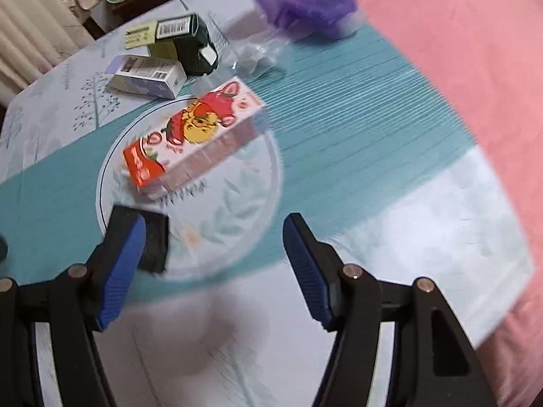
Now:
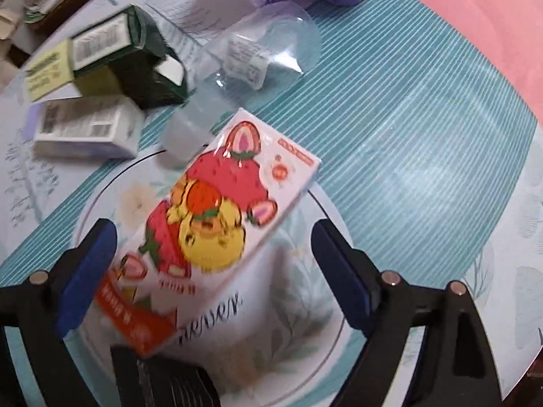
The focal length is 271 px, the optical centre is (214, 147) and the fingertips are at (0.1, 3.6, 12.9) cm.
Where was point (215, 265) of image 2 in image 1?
[197, 140]
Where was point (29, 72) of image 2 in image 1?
[128, 33]
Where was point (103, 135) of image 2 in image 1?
[160, 78]
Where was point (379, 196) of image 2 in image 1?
[307, 146]
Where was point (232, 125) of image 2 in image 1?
[227, 82]
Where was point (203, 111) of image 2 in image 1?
[219, 78]
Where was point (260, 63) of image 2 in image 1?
[255, 58]
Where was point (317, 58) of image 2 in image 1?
[299, 66]
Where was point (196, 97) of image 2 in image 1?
[218, 70]
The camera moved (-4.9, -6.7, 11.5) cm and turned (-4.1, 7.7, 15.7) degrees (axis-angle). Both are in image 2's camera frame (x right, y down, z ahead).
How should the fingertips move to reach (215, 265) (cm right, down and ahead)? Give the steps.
Same point in image 1: (197, 140)
Lens distortion: small
Corrected for the turn = (197, 140) rotated by (4.1, -7.7, -15.7) degrees = (156, 130)
Disparity in y = 130 − 265 = -135 px
Pixels from centre = 130 − 147 = -17 px
Depth = (focal length × move down − pixels from centre × move ahead) / disparity = (271 × (-6.7) − (-17) × 11.5) / (-135) = (-1815.7 − (-195.5)) / (-135) = -1620.2 / (-135) = 12.0 cm
Right of the camera ≈ 0.1 cm
Down from the camera ≈ 5.6 cm
From the fingertips = (right, down, depth) − fingertips = (0.1, 5.6, 12.0) − (0.1, 3.6, 12.9) = (0.0, 2.0, -0.9) cm
Between the fingers? maybe
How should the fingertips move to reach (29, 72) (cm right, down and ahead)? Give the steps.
Same point in image 1: (128, 33)
Lens distortion: noticeable, but triangulation still works here
Corrected for the turn = (128, 33) rotated by (4.1, -7.7, -15.7) degrees = (49, 37)
Disparity in y = 37 − 72 = -35 px
Pixels from centre = 37 − 147 = -110 px
Depth = (focal length × move down − pixels from centre × move ahead) / disparity = (271 × (-6.7) − (-110) × 11.5) / (-35) = (-1815.7 − (-1265)) / (-35) = -550.7 / (-35) = 15.7 cm
Right of the camera ≈ -13.3 cm
Down from the camera ≈ -5.4 cm
From the fingertips = (right, down, depth) − fingertips = (-13.3, -5.4, 15.7) − (0.1, 3.6, 12.9) = (-13.4, -9.0, 2.8) cm
Between the fingers? no
